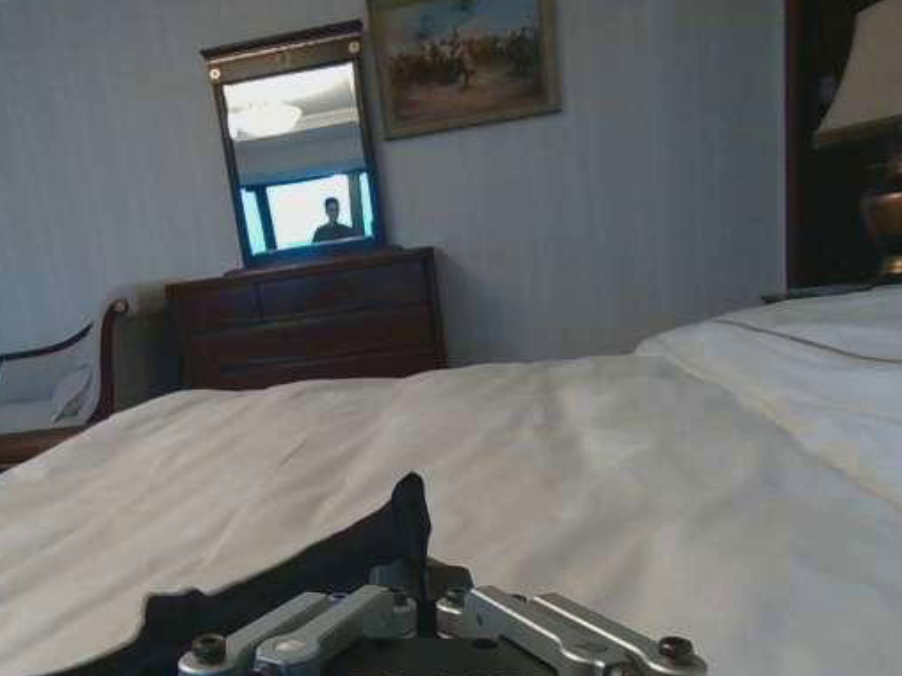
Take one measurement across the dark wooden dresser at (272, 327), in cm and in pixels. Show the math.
True size: about 112.2 cm
Edges: (178, 339), (438, 308)
Size in the image = sqrt((438 - 178)^2 + (339 - 308)^2) = 262 px
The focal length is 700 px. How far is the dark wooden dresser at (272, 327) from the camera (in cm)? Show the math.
Distance = focal length * true size / size in the image = 700 * 112.2 / 262 = 299.8 cm
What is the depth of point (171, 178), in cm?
334.3
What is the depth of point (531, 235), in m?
3.240
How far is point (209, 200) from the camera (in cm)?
335.0
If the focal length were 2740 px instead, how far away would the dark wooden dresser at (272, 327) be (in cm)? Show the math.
Distance = focal length * true size / size in the image = 2740 * 112.2 / 262 = 1173.4 cm
